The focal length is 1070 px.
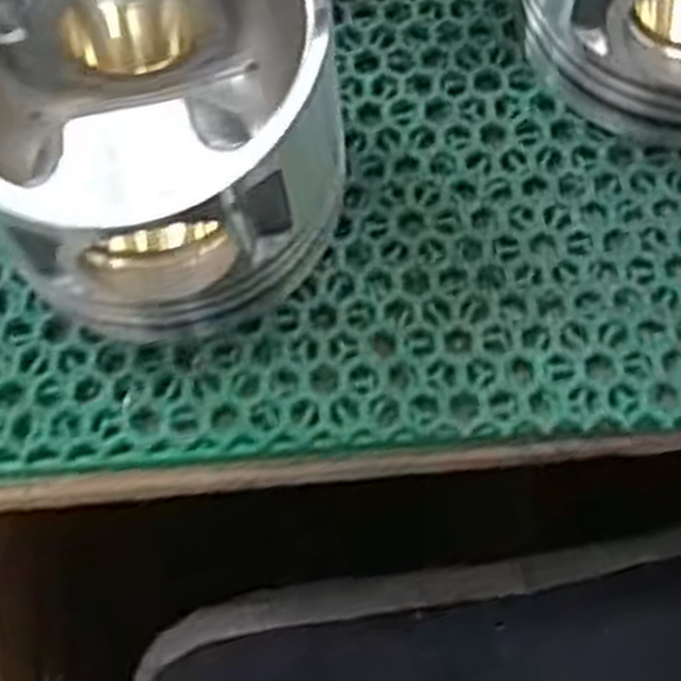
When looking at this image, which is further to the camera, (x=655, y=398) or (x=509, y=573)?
(x=509, y=573)

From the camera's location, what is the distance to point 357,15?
1.224 ft

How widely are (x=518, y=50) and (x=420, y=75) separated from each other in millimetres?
35

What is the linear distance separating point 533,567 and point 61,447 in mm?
245

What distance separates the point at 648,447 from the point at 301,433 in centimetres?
10.4

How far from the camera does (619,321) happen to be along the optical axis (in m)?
0.330

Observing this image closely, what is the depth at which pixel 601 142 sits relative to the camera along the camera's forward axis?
0.352 metres

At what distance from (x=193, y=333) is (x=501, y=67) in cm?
14.0

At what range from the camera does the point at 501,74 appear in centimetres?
36.2

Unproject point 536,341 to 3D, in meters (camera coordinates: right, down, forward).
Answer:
(0.060, 0.000, 0.329)

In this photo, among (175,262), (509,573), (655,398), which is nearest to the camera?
(175,262)

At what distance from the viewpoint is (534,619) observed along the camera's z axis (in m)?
0.481

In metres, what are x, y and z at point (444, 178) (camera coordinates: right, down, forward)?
(0.035, -0.054, 0.350)

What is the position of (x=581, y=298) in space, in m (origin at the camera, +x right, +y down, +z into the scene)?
(0.076, -0.013, 0.333)

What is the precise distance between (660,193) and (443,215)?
0.072 meters

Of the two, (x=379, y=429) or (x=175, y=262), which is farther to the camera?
(x=379, y=429)

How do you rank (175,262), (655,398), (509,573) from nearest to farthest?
(175,262)
(655,398)
(509,573)

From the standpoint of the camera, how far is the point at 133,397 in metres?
0.330

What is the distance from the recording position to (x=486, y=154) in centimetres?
35.3

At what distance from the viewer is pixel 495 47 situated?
36.6 centimetres

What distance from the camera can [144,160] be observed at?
0.861 ft

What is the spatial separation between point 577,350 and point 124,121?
0.153 metres
